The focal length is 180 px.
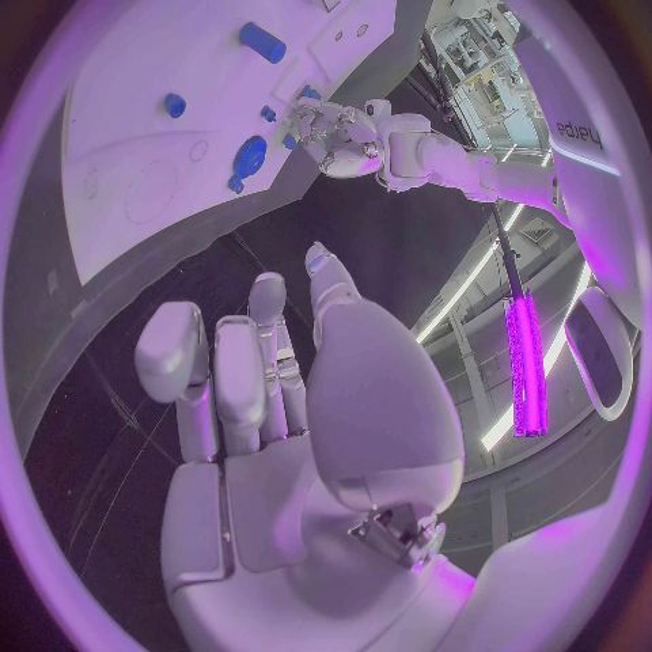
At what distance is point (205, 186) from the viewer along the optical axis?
0.193 metres

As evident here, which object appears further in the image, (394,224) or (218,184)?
(394,224)

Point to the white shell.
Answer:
[572,110]

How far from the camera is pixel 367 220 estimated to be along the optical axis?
1.011m

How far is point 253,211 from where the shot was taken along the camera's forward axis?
421mm

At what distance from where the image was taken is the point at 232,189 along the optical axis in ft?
0.771

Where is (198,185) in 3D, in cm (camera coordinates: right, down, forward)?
(-15.6, -14.5, 17.9)

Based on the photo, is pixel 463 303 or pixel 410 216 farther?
pixel 463 303

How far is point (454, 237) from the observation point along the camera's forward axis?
3.543 ft

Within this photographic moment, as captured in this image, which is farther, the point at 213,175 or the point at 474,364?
the point at 474,364

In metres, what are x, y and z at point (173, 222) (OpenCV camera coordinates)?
(-0.192, -0.109, 0.180)

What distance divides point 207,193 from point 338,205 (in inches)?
35.36

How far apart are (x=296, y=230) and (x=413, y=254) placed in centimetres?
77.9

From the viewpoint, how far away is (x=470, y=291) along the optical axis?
2.237 metres

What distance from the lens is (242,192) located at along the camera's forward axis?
29.6cm

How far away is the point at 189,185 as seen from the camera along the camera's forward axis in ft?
0.536

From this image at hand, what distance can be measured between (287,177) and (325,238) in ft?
1.982

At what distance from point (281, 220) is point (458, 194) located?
4.033ft
